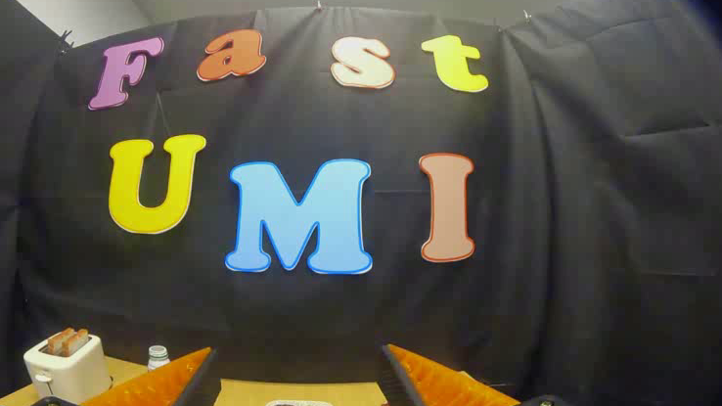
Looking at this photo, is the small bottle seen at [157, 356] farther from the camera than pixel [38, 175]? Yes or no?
No.
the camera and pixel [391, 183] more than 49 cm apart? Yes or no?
Yes.
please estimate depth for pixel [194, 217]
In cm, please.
73.1
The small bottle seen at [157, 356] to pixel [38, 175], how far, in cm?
85.5
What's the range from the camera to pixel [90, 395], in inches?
14.4
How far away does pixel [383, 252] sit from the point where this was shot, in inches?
30.5
